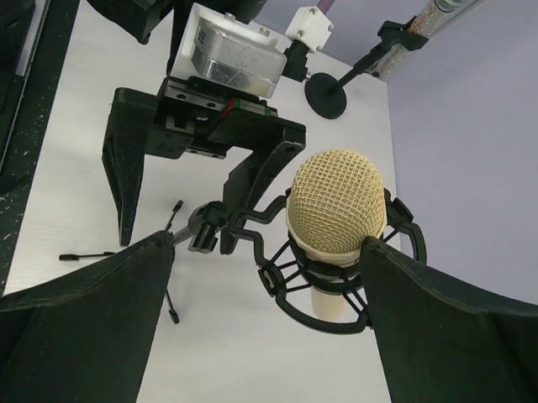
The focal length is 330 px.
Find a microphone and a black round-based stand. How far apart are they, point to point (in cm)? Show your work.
Microphone: at (334, 207), depth ≈ 14.5 cm
Black round-based stand: at (329, 105), depth ≈ 72.3 cm
Gap across the image ≈ 23.7 cm
Depth gap = 72.3 - 14.5 = 57.8 cm
Straight-line distance = √(gap across the image² + depth gap²) = √(23.7² + 57.8²) = 62.5 cm
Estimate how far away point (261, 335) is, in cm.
53.3
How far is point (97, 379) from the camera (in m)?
0.09
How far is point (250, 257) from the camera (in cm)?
55.9
